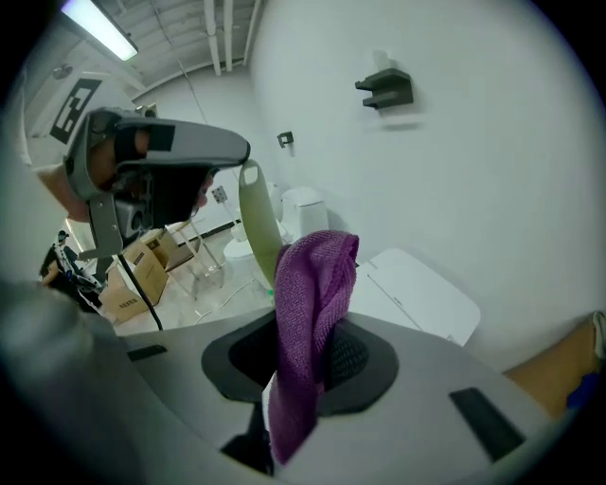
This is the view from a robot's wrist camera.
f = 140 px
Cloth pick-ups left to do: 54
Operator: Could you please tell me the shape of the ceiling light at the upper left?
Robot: A long rectangle
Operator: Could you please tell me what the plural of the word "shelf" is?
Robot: The plural of "shelf" is "shelves".
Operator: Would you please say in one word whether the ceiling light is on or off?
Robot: On
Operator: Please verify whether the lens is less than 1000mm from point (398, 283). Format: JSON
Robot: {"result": true}
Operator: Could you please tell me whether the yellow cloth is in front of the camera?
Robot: There is a cloth in front of the camera, but it is purple rather than yellow.
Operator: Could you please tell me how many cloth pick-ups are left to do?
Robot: There are 54 cloth pick-ups left to do.
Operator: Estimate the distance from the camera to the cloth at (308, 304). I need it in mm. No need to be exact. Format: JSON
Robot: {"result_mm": 76}
